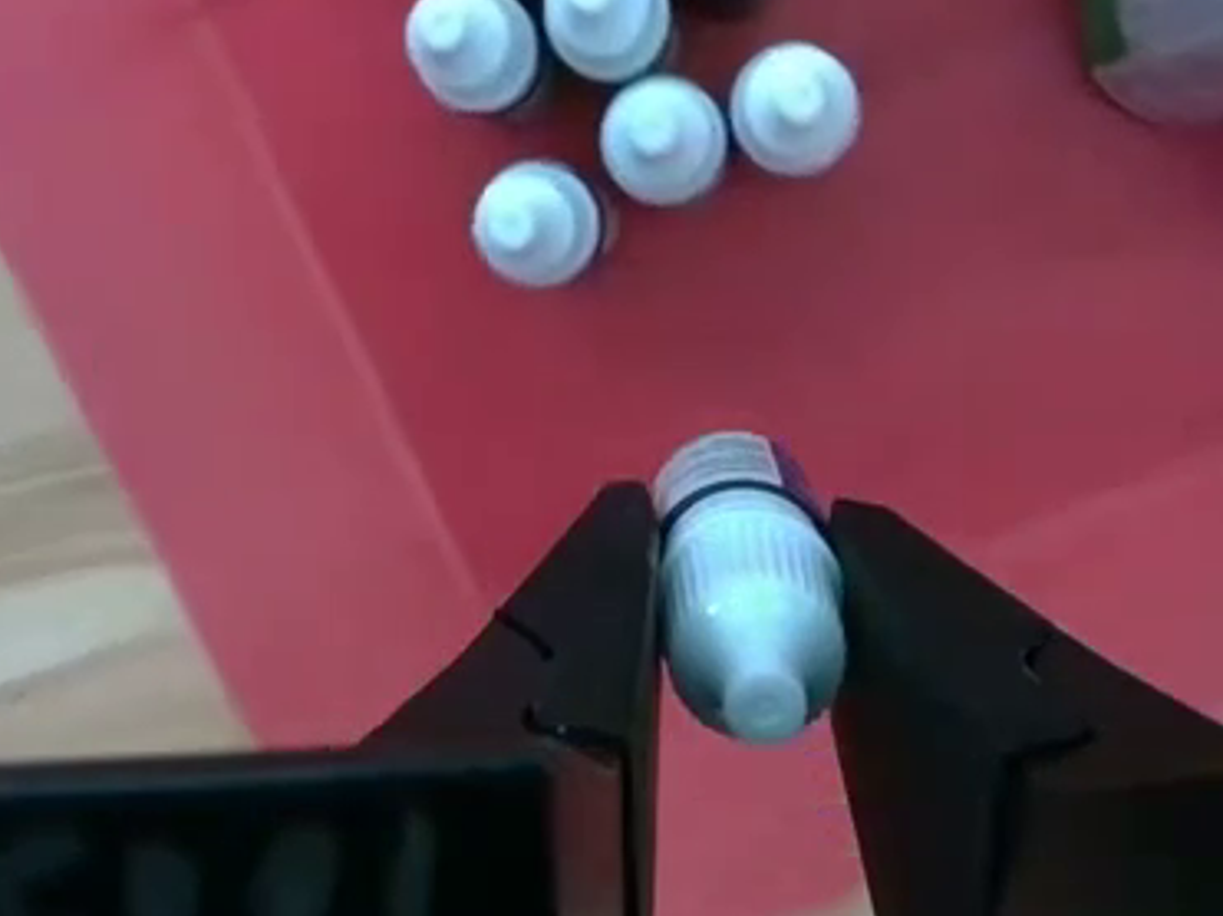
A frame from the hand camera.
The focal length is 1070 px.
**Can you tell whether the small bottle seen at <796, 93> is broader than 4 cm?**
Nope.

